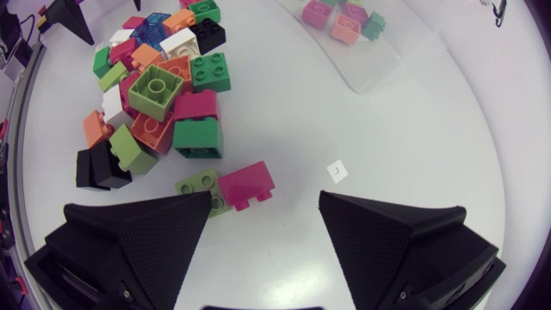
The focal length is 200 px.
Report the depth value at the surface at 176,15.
about 6.3 in
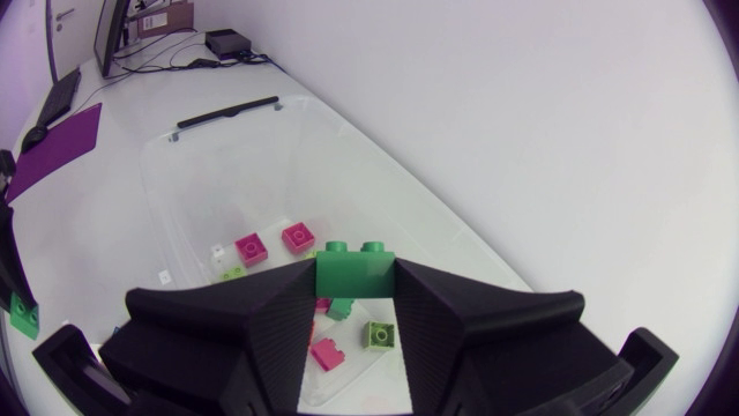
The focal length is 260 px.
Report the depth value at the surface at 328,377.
about 9.3 in
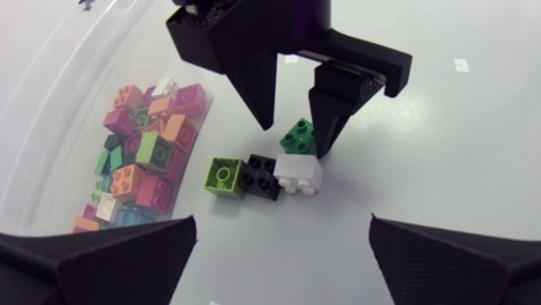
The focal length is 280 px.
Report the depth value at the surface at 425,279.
about 2.4 in
